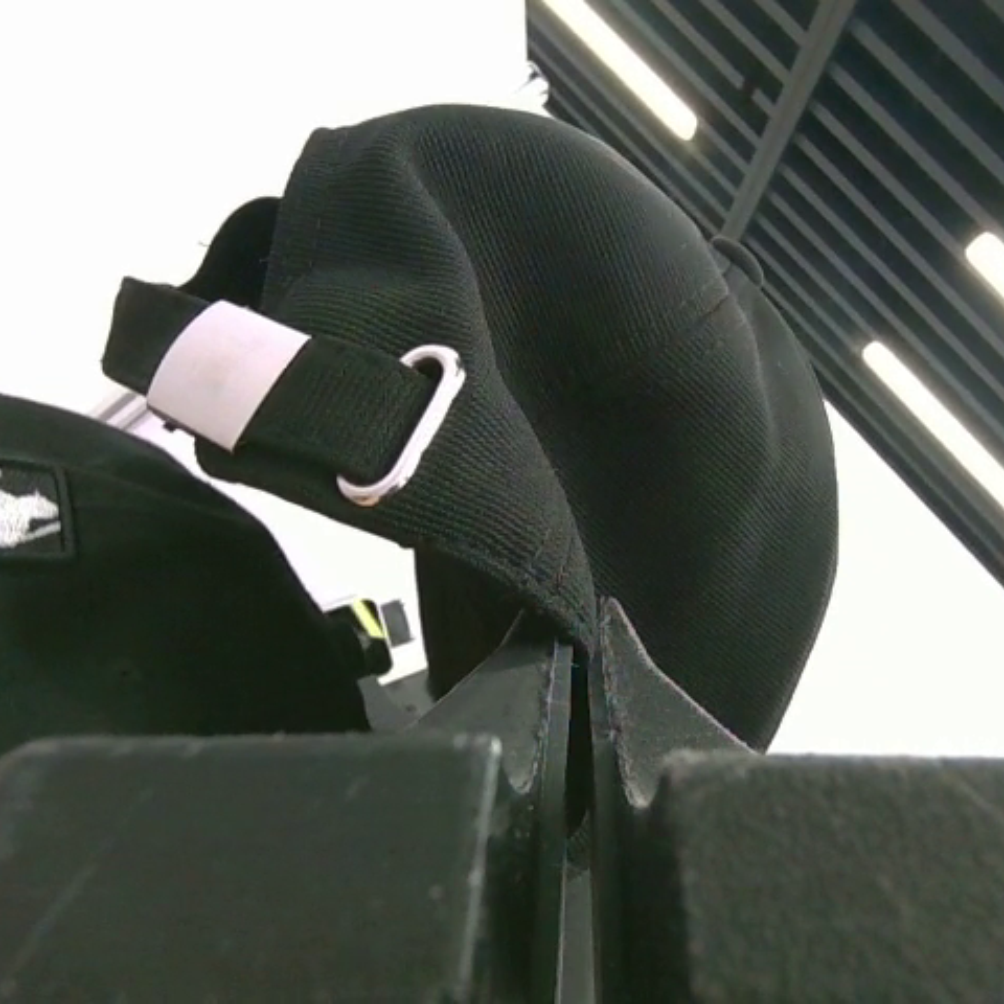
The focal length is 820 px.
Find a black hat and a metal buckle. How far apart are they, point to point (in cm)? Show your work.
Black hat: pixel (452, 231), depth ≈ 14.0 cm
Metal buckle: pixel (364, 496), depth ≈ 11.1 cm
Difference in the image plane ≈ 4.7 cm
Depth difference = 14.0 − 11.1 = 2.9 cm
Distance = √(difference in the image plane² + depth difference²) = √(4.7² + 2.9²) = 5.5 cm
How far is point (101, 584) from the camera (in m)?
0.156
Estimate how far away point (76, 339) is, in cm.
69.4
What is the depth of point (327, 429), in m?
0.113
